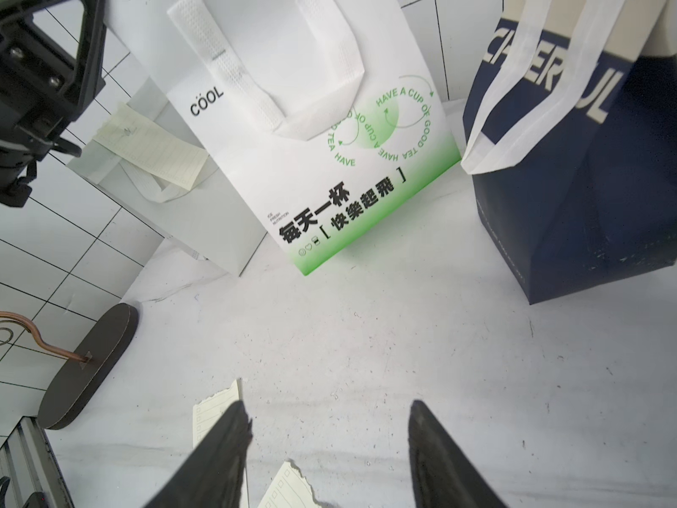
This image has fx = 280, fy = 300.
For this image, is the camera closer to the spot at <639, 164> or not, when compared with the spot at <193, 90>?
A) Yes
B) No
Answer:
A)
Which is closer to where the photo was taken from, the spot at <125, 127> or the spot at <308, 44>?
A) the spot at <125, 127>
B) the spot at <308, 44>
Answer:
B)
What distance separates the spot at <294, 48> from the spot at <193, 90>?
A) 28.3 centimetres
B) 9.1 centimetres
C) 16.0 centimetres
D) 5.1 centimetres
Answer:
B)
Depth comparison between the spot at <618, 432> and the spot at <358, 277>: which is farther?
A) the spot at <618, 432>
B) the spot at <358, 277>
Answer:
B)
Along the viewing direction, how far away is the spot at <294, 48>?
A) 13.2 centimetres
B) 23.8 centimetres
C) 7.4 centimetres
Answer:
B)
